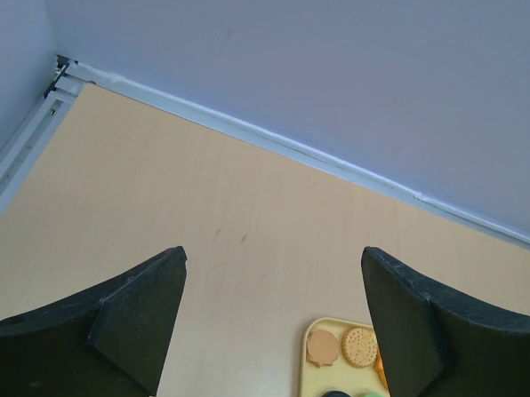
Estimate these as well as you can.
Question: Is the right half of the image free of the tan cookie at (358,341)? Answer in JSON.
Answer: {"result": "no"}

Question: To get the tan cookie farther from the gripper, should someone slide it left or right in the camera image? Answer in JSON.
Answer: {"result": "right"}

